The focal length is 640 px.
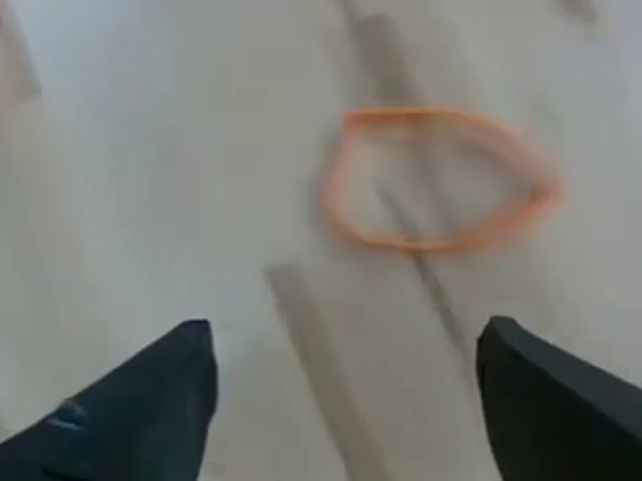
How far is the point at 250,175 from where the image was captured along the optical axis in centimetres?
20.1

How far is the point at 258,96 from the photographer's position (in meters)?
0.205

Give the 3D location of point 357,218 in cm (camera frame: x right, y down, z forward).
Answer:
(1.1, -0.7, 19.9)

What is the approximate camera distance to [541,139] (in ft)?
0.673

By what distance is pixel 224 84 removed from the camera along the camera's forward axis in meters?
0.205

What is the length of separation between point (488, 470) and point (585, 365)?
0.366 feet

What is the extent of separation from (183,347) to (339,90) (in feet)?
0.431

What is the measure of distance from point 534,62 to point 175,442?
175 millimetres

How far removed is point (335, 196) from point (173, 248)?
0.172 ft

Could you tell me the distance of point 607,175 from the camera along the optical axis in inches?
8.02

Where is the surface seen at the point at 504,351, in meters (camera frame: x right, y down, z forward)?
(0.028, 0.017, 0.100)

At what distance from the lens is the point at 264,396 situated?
19.0 centimetres

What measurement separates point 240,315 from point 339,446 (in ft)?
0.158

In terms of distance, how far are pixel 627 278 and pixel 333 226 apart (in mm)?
91

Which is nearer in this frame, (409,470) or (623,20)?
(409,470)

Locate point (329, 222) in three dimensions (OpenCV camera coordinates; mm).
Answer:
(2, -5, 199)

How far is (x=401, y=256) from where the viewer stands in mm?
198

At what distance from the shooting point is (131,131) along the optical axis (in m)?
0.202

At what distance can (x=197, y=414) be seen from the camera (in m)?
0.097
